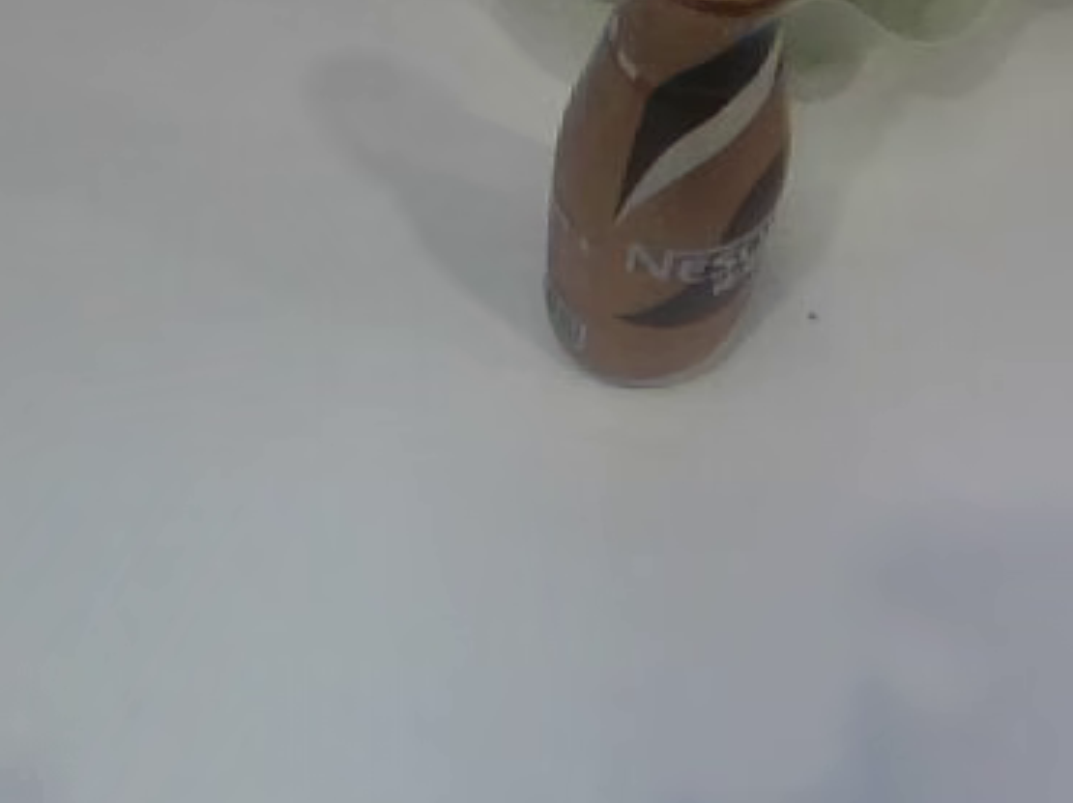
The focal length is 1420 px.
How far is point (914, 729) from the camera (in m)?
0.38
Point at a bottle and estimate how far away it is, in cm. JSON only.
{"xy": [677, 120], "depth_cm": 31.8}
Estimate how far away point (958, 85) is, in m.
0.47
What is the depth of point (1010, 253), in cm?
44.5
